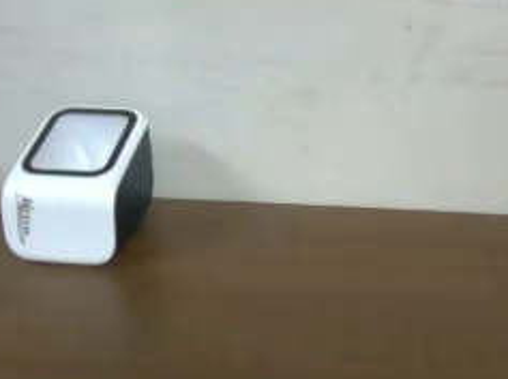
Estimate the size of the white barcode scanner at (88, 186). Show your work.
Physical size: about 11.9 cm
Opposite edges: (5, 186), (153, 186)
Size in pixels = 153 - 5 = 148 px
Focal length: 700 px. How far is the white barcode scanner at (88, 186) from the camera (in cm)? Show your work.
Depth = focal length * physical size / size in pixels = 700 * 11.9 / 148 = 56.3 cm
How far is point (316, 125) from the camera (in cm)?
60.3
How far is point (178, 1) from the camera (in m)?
0.567
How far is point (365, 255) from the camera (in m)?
0.549
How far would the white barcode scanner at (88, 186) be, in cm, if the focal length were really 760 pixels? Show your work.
Depth = focal length * physical size / size in pixels = 760 * 11.9 / 148 = 61.1 cm
